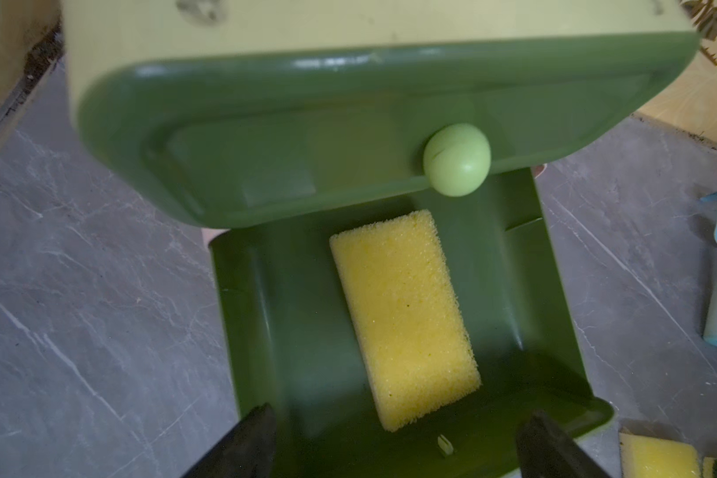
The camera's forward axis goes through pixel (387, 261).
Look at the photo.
Give three numbers, x, y, z, in metres: the position of the light green knob relative to the camera, with axes x right, y down, z forward.
(0.022, -0.032, 0.097)
Estimate the camera-relative 3D coordinates of the yellow sponge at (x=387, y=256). Units: metres. Axes: x right, y down, z forward.
(-0.002, 0.000, 0.185)
